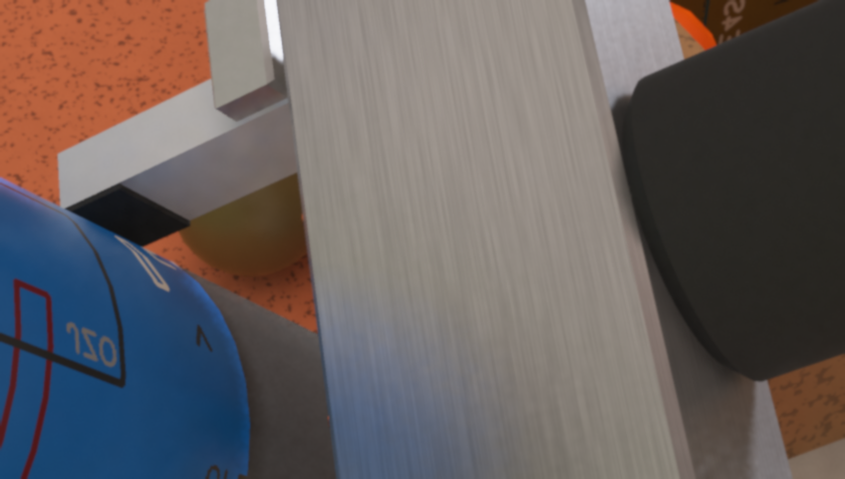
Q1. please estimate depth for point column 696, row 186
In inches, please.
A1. 8.7

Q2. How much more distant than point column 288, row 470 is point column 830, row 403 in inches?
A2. 9.6

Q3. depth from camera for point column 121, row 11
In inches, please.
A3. 28.3

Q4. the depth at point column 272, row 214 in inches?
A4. 22.2

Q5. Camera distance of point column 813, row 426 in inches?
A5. 21.0

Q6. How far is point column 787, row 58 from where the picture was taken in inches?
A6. 8.7

